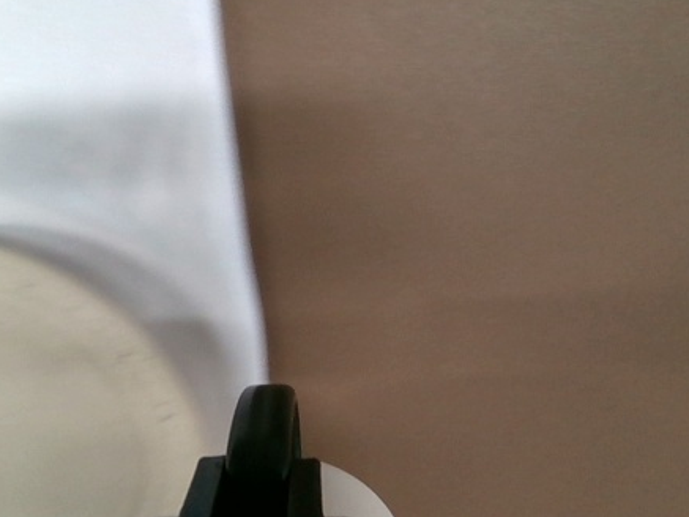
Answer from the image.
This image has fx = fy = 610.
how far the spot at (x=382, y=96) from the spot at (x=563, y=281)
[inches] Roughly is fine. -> 4 in
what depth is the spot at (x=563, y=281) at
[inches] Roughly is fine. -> 10 in
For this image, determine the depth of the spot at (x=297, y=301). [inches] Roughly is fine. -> 10 in
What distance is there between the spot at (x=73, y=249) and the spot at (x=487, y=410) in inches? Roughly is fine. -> 8 in
